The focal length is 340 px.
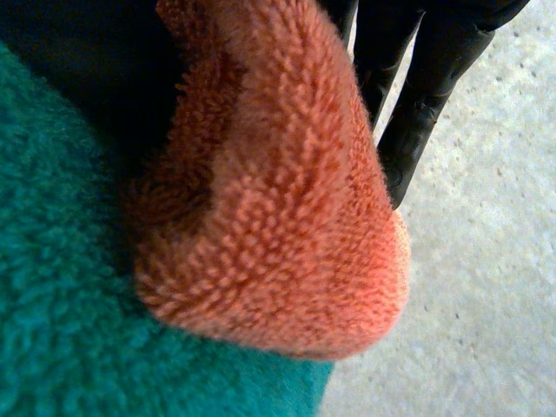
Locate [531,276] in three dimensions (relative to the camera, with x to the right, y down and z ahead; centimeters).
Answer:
(39.6, 11.0, 52.3)

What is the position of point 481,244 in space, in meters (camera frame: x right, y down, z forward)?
(0.319, 0.060, 0.524)

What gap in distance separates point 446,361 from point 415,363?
0.155 ft

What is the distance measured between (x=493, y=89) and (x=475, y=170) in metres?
0.129

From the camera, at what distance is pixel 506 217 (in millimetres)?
523

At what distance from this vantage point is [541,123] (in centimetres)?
52.2

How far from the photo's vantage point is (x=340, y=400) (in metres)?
0.528

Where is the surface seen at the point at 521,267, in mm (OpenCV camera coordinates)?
(381, 95, 523)

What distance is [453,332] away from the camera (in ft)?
1.723

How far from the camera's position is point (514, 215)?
523mm

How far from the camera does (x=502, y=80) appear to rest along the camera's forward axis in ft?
1.716

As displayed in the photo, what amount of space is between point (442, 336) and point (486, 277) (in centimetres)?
11.4

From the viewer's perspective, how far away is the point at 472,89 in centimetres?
52.4

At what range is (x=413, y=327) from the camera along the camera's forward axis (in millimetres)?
526

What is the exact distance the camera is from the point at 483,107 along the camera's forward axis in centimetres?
52.3

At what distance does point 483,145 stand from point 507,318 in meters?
0.270

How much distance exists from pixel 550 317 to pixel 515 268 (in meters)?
0.093

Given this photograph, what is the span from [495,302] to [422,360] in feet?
0.471
